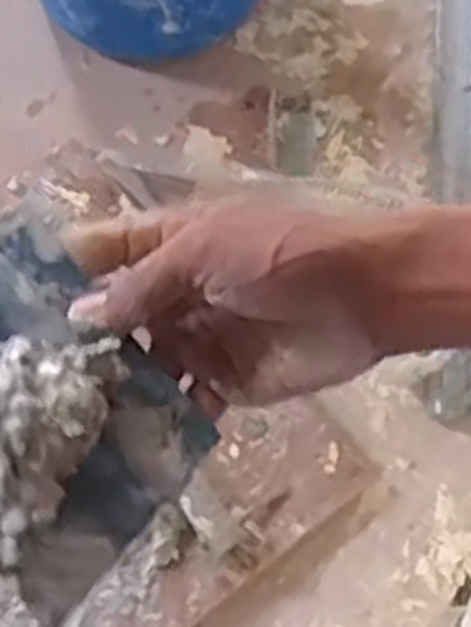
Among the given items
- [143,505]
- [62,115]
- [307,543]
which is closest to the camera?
[143,505]

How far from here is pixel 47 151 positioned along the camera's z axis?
0.85 metres

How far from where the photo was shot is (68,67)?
882mm

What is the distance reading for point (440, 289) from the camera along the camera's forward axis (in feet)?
1.29

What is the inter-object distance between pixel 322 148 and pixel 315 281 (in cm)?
48.4

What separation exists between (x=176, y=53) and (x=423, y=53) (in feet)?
0.69

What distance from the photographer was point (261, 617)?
73.3 centimetres

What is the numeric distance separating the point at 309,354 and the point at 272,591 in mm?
375

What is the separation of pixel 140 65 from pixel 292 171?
16.3 cm

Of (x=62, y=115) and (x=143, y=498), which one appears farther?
(x=62, y=115)

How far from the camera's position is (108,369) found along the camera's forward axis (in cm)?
39.0

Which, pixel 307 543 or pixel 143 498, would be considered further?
pixel 307 543

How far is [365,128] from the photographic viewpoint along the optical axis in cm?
86.0

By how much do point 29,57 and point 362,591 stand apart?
513 millimetres

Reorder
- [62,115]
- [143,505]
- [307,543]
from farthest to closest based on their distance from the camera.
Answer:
[62,115]
[307,543]
[143,505]

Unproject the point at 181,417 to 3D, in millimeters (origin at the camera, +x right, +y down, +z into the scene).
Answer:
(-21, 41, 414)

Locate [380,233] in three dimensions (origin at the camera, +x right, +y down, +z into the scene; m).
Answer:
(0.055, -0.031, 0.396)

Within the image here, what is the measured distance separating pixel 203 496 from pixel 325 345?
0.34m

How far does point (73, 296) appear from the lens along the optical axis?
0.42m

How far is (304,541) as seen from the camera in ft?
2.46

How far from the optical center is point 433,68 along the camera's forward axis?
0.88 metres

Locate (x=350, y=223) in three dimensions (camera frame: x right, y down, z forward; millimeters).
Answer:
(44, -35, 400)
